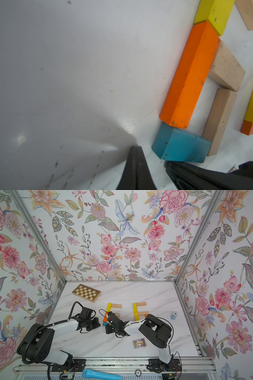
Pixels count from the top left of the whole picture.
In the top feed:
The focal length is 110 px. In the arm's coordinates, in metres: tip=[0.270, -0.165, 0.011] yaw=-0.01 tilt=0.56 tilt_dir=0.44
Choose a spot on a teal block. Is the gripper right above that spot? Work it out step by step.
Teal block: at (181, 148)
Spot straight below the gripper: (134, 150)
Error right in the image ~ 0.044 m
Error up in the image ~ -0.005 m
Image right, in the arm's axes = (cos(yaw), sin(yaw)) = (cos(-0.01), sin(-0.01)) = (1.000, -0.010)
Image up, in the arm's axes = (-sin(yaw), cos(yaw)) = (0.010, 1.000)
Move = error right * image right + error up * image up = 0.044 * (1.000, -0.010) + (-0.005) * (0.010, 1.000) = (0.044, -0.005) m
Goal = tip + move = (0.270, -0.165) + (0.044, -0.005) = (0.314, -0.170) m
Length of the move = sqrt(0.044**2 + (-0.005)**2) = 0.044 m
Lined up (within 0.02 m)? 0.044 >= 0.02, so no
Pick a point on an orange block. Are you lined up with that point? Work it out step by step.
Orange block: at (191, 77)
Spot straight below the gripper: (134, 150)
Error right in the image ~ 0.046 m
Error up in the image ~ 0.061 m
Image right, in the arm's axes = (cos(yaw), sin(yaw)) = (cos(-0.01), sin(-0.01)) = (1.000, -0.010)
Image up, in the arm's axes = (-sin(yaw), cos(yaw)) = (0.010, 1.000)
Move = error right * image right + error up * image up = 0.046 * (1.000, -0.010) + 0.061 * (0.010, 1.000) = (0.047, 0.061) m
Goal = tip + move = (0.270, -0.165) + (0.047, 0.061) = (0.317, -0.104) m
Length of the move = sqrt(0.047**2 + 0.061**2) = 0.077 m
Lined up (within 0.02 m)? 0.077 >= 0.02, so no
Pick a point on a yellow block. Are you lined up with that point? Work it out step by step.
Yellow block: at (214, 14)
Spot straight below the gripper: (134, 150)
Error right in the image ~ 0.067 m
Error up in the image ~ 0.110 m
Image right, in the arm's axes = (cos(yaw), sin(yaw)) = (cos(-0.01), sin(-0.01)) = (1.000, -0.010)
Image up, in the arm's axes = (-sin(yaw), cos(yaw)) = (0.010, 1.000)
Move = error right * image right + error up * image up = 0.067 * (1.000, -0.010) + 0.110 * (0.010, 1.000) = (0.068, 0.109) m
Goal = tip + move = (0.270, -0.165) + (0.068, 0.109) = (0.338, -0.056) m
Length of the move = sqrt(0.068**2 + 0.109**2) = 0.128 m
Lined up (within 0.02 m)? 0.128 >= 0.02, so no
